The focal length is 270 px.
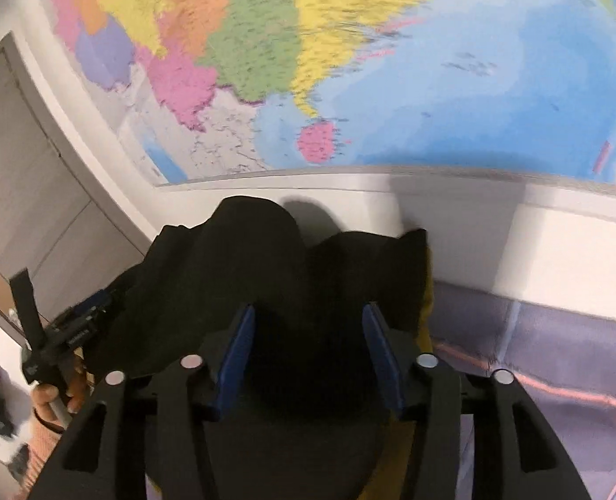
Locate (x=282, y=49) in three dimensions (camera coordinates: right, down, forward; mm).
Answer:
(-16, -125, 136)

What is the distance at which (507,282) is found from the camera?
17.6 centimetres

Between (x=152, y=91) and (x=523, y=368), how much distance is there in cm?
49.5

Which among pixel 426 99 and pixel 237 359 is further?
pixel 426 99

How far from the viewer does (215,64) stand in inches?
6.92

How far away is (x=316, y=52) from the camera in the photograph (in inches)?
4.97

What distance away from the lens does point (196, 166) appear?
1.177ft

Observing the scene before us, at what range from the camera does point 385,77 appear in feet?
0.386

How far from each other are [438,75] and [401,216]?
0.118 metres

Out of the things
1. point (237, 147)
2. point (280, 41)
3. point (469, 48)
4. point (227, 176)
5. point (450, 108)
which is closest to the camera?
point (469, 48)

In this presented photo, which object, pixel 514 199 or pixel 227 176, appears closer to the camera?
pixel 514 199

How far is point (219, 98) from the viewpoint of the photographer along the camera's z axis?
8.29 inches

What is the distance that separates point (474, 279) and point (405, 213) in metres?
0.087

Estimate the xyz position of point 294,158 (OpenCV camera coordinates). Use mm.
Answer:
(-11, -77, 222)

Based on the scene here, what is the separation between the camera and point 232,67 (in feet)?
0.559

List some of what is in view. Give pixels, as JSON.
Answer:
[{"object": "lilac sheet", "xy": [549, 376]}]

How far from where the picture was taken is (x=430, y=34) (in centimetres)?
8.3

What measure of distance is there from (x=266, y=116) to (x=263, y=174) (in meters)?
0.081
